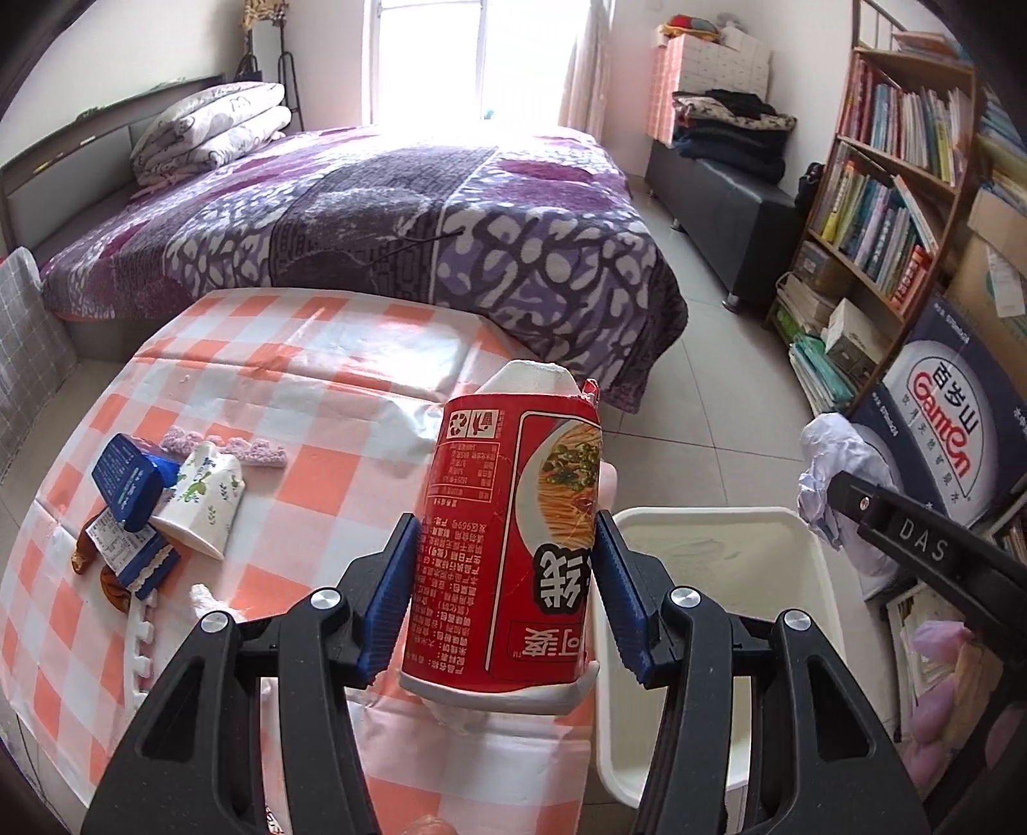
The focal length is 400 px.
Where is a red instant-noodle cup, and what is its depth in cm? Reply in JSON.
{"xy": [514, 546], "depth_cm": 9.4}
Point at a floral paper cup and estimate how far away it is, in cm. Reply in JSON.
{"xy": [203, 498], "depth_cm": 21.8}
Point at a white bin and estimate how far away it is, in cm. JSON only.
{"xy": [713, 534], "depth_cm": 30.1}
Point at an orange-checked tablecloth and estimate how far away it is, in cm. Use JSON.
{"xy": [309, 412], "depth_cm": 31.7}
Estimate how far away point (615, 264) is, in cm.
43.8
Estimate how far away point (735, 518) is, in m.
0.286
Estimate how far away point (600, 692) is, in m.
0.194
